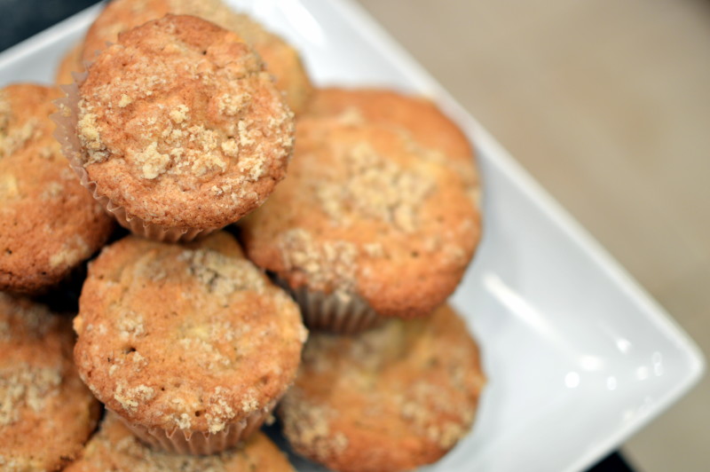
nearest to cam (the spot at pixel column 516, row 225|the muffin @ column 364, row 224): The muffin @ column 364, row 224.
distance camera to the spot at pixel column 565, row 308: 407 mm.
sensor-to-spot at pixel column 130, row 92 distance: 264 mm.
the spot at pixel column 301, row 97 z-depth: 351 mm.
